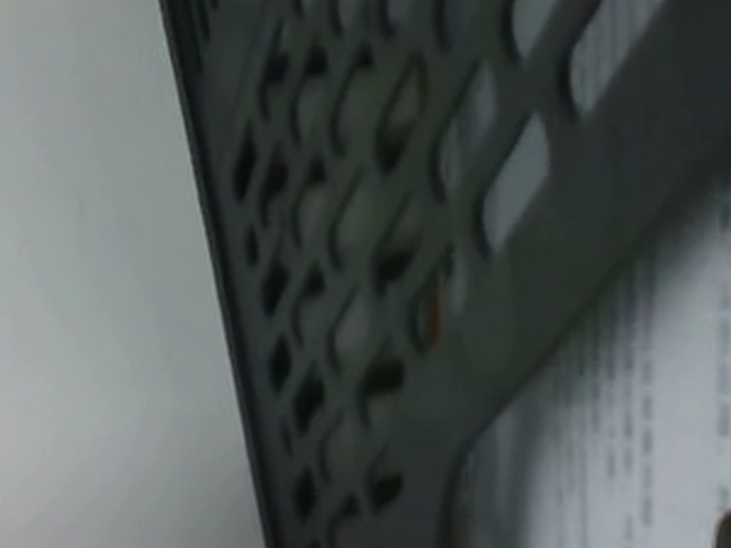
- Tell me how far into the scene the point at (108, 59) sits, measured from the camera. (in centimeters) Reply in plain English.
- About 35.7 centimetres from the camera.
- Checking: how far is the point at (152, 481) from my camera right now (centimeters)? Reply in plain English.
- The point at (152, 481) sits about 34.3 centimetres away.
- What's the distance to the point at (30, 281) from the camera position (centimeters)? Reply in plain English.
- Approximately 34.6 centimetres.
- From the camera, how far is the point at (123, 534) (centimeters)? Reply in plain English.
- Around 34.0 centimetres.
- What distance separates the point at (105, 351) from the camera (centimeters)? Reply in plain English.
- The depth is 34.7 centimetres.
